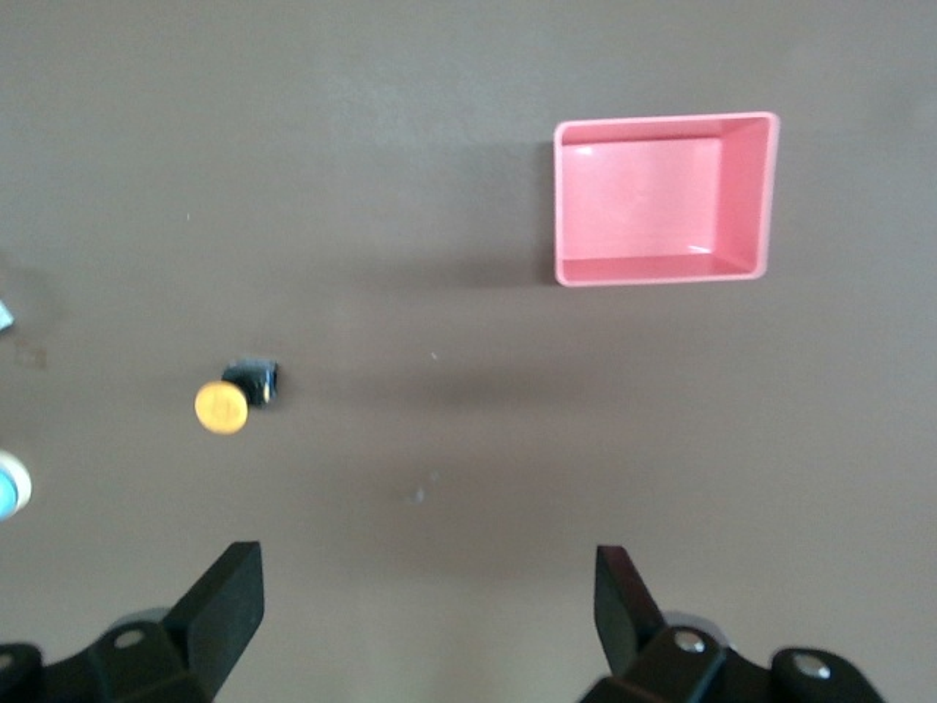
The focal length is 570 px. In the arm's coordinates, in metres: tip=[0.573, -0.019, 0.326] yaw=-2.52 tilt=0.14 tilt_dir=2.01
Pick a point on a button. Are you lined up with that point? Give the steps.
Button: pixel (229, 403)
Where the gripper would land: (465, 325)
Gap right in the picture ≈ -0.174 m
Gap up in the picture ≈ -0.042 m
Picture right, in the arm's axes = (cos(yaw), sin(yaw)) = (cos(-2.52), sin(-2.52)) = (-0.813, -0.582)
Picture up, in the arm's axes = (-sin(yaw), cos(yaw)) = (0.582, -0.813)
Move = gap right × picture right + gap up × picture up = -0.174 × (-0.813, -0.582) + (-0.042) × (0.582, -0.813) = (0.117, 0.135) m
Goal = tip + move = (0.573, -0.019) + (0.117, 0.135) = (0.690, 0.116) m
Length of the move = √(0.117² + 0.135²) = 0.179 m
Lined up (within 0.02 m)? 0.179 ≥ 0.02, so no
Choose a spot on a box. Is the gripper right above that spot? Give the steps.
Box: pixel (665, 198)
Where the gripper would land: (465, 325)
Gap right in the picture ≈ 0.161 m
Gap up in the picture ≈ 0.103 m
Picture right, in the arm's axes = (cos(yaw), sin(yaw)) = (cos(-2.52), sin(-2.52)) = (-0.813, -0.582)
Picture up, in the arm's axes = (-sin(yaw), cos(yaw)) = (0.582, -0.813)
Move = gap right × picture right + gap up × picture up = 0.161 × (-0.813, -0.582) + 0.103 × (0.582, -0.813) = (-0.071, -0.177) m
Goal = tip + move = (0.573, -0.019) + (-0.071, -0.177) = (0.502, -0.196) m
Length of the move = √((-0.071)² + (-0.177)²) = 0.191 m
Lined up (within 0.02 m)? 0.191 ≥ 0.02, so no
